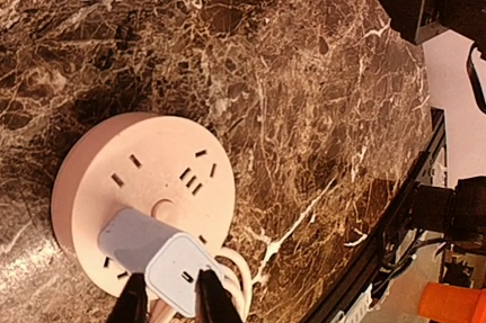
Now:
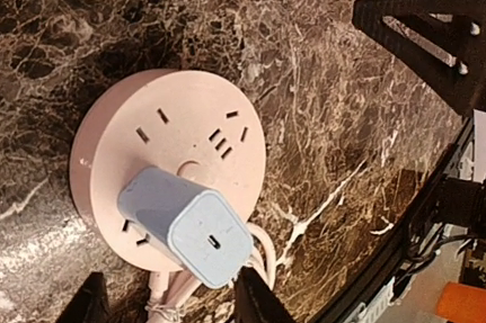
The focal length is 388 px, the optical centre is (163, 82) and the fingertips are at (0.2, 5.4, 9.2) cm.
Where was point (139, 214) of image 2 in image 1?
[117, 253]
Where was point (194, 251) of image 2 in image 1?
[169, 286]
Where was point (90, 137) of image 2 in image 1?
[69, 183]
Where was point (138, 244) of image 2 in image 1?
[118, 278]
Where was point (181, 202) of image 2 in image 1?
[155, 242]
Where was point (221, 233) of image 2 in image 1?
[193, 269]
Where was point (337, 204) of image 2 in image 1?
[309, 222]
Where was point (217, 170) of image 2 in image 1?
[188, 205]
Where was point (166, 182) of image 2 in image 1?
[141, 224]
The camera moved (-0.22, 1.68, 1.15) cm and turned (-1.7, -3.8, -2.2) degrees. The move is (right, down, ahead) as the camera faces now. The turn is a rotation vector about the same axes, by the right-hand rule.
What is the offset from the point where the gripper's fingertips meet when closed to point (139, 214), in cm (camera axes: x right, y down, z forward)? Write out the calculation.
Same point in image 1: (117, 253)
Lens distortion: too large to triangulate
Depth by eye ≈ 14.4 cm
Right of the camera ≈ -1.0 cm
Down from the camera ≈ 5.1 cm
From the fingertips = (right, down, depth) - fingertips = (-1.0, 5.1, 14.4) - (0.2, 5.4, 9.2) = (-1.2, -0.3, 5.2) cm
Is that point where the fingertips would close? no
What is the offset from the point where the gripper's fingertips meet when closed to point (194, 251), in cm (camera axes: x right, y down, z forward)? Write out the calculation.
Same point in image 1: (169, 286)
Lens distortion: too large to triangulate
Depth by eye ≈ 12.9 cm
Right of the camera ≈ 1.1 cm
Down from the camera ≈ 6.0 cm
From the fingertips = (right, down, depth) - fingertips = (1.1, 6.0, 12.9) - (0.2, 5.4, 9.2) = (0.9, 0.6, 3.7) cm
Is that point where the fingertips would close? no
